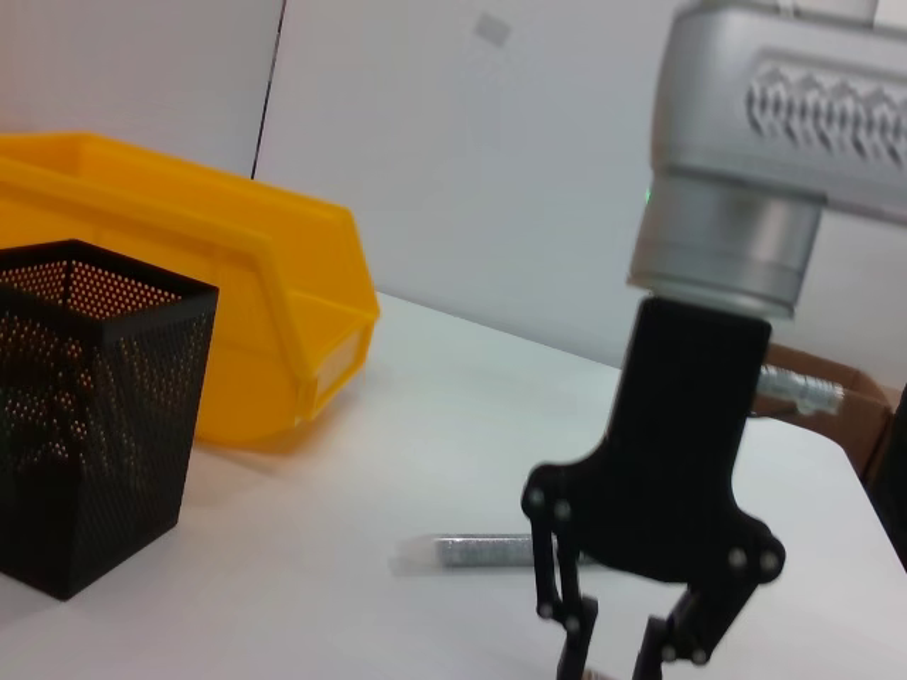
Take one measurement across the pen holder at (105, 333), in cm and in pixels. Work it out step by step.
Real span ≈ 12.8 cm
Edge pixels: (108, 251), (108, 570)
Apparent span = 570 − 251 = 319 px
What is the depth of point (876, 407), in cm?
229.6
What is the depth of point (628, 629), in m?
0.392
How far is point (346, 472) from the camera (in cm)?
46.7
